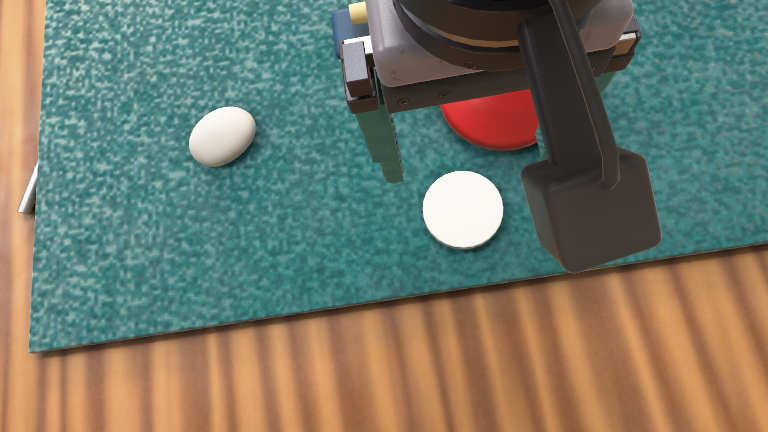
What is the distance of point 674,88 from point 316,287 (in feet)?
1.036

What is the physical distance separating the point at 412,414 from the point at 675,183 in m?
0.256

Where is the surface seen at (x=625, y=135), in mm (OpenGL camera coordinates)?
(185, 62, -394)

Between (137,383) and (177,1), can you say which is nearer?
(137,383)

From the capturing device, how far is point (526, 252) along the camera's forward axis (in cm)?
38.0

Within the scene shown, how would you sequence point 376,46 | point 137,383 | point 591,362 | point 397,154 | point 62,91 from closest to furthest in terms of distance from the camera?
point 376,46 → point 397,154 → point 591,362 → point 137,383 → point 62,91

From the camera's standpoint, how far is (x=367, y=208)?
402mm

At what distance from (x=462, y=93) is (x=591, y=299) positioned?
248mm

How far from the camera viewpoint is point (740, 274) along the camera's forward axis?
0.370 metres

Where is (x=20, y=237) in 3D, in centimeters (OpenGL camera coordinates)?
(-31.1, -1.8, -44.2)

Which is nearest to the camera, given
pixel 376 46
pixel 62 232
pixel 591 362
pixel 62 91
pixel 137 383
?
pixel 376 46

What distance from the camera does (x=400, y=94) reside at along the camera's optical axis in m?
0.184

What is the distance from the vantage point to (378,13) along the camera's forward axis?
0.541 ft

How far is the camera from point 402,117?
41.9 centimetres

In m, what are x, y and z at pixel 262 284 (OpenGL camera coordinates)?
(-0.093, -0.053, -0.396)

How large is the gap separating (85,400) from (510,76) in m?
0.400

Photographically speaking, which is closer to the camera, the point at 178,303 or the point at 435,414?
the point at 435,414

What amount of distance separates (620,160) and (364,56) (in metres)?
0.110

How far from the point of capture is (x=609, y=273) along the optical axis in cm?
38.0

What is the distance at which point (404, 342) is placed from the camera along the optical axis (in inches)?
15.11

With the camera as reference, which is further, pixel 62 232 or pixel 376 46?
pixel 62 232

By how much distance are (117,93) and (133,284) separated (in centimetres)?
17.3

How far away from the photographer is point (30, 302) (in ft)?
1.396
